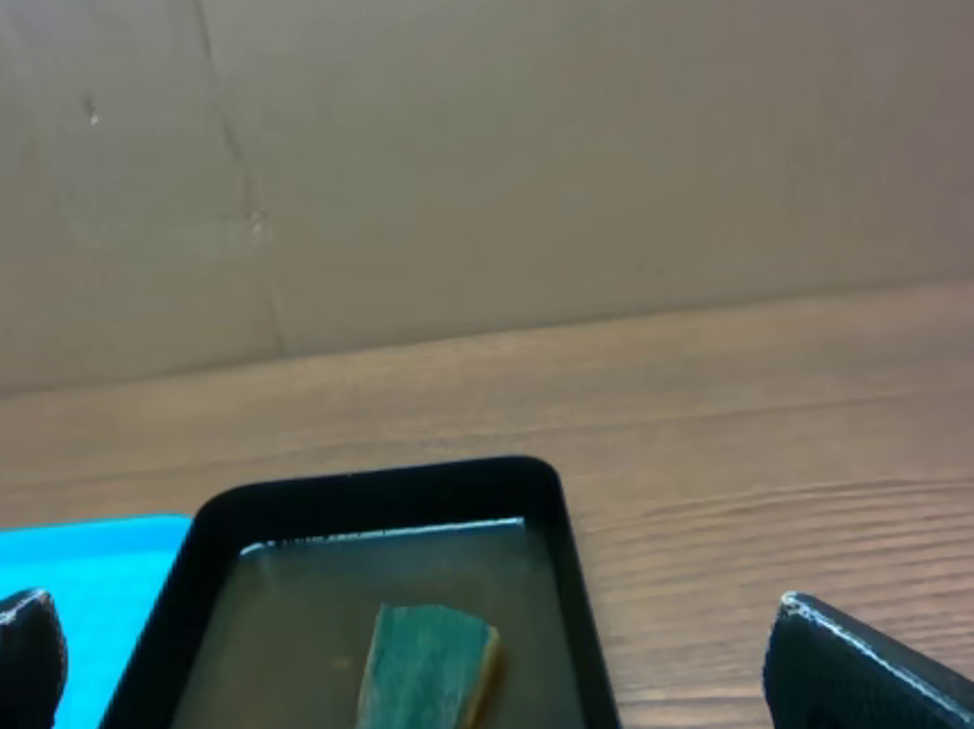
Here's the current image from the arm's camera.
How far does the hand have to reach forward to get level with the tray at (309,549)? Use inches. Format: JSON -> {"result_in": 9.8}
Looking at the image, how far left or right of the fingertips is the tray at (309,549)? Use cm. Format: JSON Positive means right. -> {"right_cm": -5.6}
